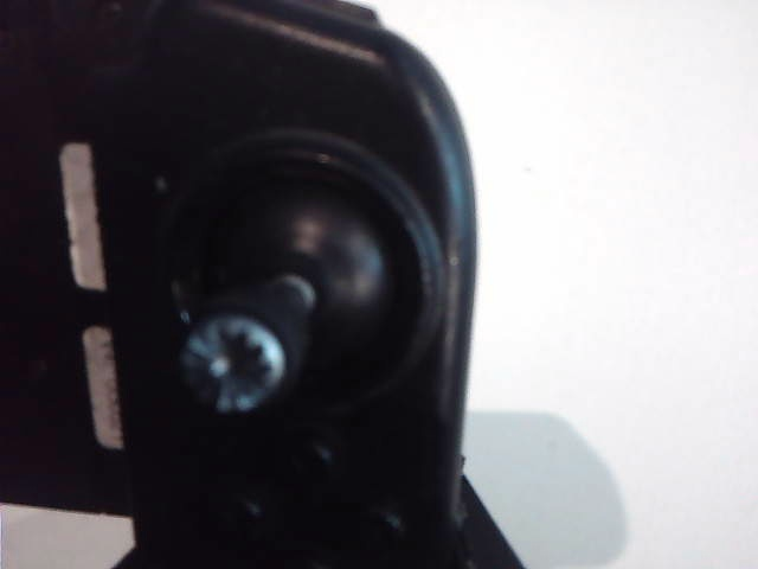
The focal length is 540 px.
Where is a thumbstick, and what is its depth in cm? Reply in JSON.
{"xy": [243, 355], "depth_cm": 5.1}
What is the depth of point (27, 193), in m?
0.065
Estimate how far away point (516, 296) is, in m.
0.099
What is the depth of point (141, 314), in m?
0.061
